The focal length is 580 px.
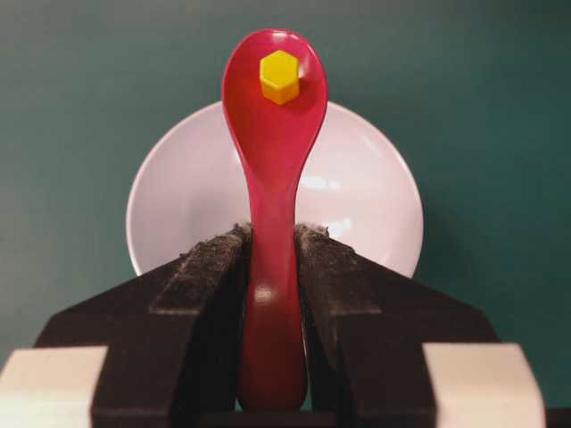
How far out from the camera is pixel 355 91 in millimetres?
434

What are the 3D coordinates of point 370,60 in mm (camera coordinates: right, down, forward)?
(69, -126, 449)

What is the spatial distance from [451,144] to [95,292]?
26.0 centimetres

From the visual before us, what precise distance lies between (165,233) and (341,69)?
203 mm

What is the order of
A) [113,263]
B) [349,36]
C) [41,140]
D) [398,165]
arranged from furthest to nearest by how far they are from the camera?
[349,36] > [41,140] > [113,263] > [398,165]

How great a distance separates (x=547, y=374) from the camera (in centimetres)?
33.6

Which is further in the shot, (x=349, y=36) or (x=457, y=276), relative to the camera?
(x=349, y=36)

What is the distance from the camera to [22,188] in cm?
38.6

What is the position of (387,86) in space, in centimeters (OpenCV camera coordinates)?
(8.0, -10.2, 43.7)

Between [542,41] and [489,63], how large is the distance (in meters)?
0.053

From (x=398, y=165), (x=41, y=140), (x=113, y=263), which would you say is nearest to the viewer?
(x=398, y=165)

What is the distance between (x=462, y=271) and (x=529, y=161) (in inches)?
4.07

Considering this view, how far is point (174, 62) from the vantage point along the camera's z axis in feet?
1.452

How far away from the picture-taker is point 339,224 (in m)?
0.364

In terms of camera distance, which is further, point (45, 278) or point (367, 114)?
point (367, 114)

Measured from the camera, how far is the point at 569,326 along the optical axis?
0.350 meters

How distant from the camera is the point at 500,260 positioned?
0.370 m

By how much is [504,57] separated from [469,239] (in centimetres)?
16.8

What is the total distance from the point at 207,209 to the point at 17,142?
0.154 metres

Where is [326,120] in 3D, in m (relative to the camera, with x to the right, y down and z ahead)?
(0.027, -0.061, 0.348)

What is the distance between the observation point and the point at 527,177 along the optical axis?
401 mm

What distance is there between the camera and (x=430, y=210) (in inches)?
15.22

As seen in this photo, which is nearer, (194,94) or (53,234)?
(53,234)
